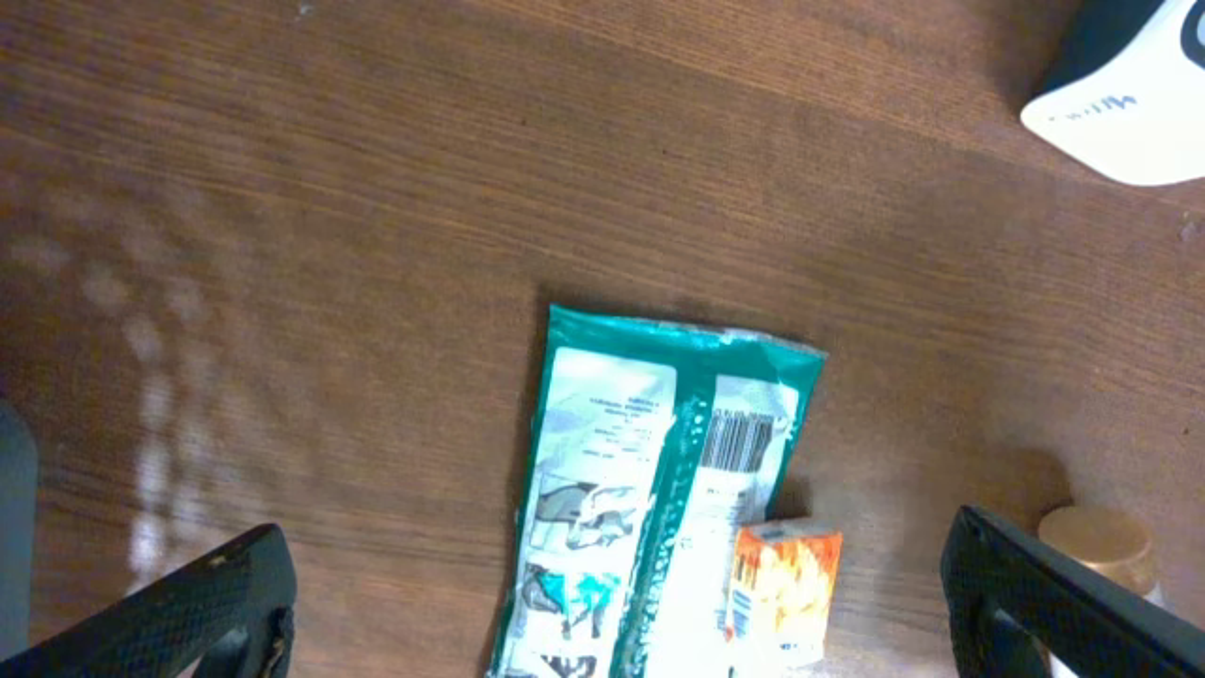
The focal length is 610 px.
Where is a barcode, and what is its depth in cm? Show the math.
Pixel: (742, 430)
Edges: (732, 469), (742, 414)
Span in pixels = sqrt((742 - 732)^2 + (469 - 414)^2) = 56 px
Physical span ≈ 2.9 cm
Distance from the camera = focal length * physical span / span in pixels = 610 * 2.9 / 56 = 31.6 cm
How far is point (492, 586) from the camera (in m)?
0.32
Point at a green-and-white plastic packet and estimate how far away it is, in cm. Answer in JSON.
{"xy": [671, 411], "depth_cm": 29.8}
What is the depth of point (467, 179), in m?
0.29
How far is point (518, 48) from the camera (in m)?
0.28
